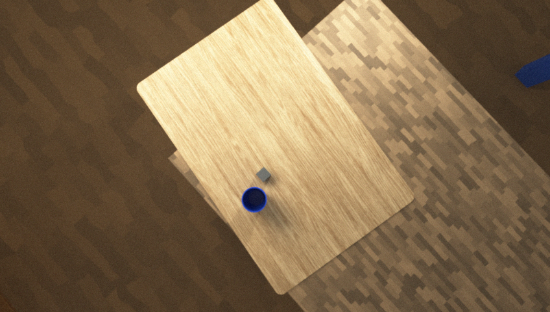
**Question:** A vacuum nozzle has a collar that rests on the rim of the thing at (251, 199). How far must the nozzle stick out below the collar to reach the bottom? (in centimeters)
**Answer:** ~9 centimetres

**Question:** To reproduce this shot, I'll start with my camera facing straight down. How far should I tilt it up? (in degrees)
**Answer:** ~4 degrees

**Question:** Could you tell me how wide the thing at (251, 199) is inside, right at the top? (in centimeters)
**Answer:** ~6 centimetres

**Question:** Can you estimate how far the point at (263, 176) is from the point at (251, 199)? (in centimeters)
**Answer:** ~7 centimetres

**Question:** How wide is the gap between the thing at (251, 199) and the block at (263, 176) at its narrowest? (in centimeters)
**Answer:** ~2 centimetres

